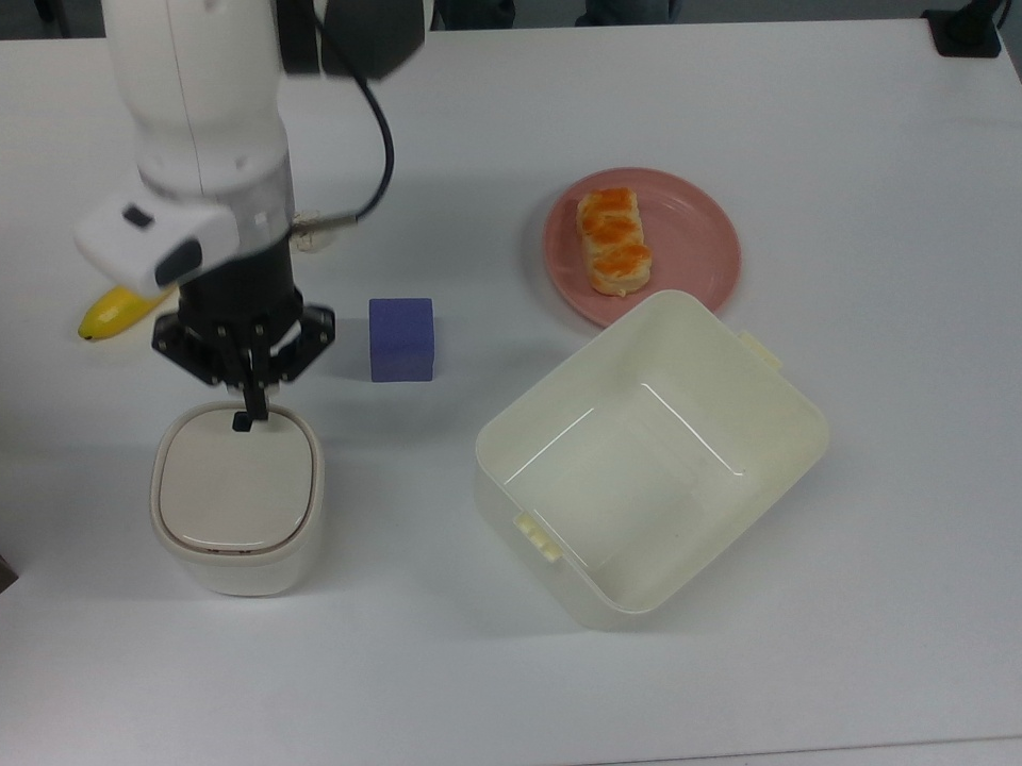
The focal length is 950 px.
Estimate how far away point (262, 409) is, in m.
0.701
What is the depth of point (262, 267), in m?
0.578
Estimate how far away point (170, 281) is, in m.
0.532
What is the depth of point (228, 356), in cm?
65.1
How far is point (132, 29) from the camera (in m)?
0.457
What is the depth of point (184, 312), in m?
0.627
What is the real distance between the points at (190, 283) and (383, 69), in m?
0.175
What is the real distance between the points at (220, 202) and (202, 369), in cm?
17.1
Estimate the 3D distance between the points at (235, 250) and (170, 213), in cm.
4.4
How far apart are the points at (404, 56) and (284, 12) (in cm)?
7.7
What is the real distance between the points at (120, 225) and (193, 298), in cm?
7.7
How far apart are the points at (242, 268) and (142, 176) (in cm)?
7.8
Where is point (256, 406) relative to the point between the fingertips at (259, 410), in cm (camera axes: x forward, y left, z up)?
-1.0, 0.1, 0.3
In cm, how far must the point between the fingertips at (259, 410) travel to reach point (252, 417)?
1.3
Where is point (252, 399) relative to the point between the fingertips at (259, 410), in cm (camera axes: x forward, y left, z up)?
-2.0, 0.2, 0.8
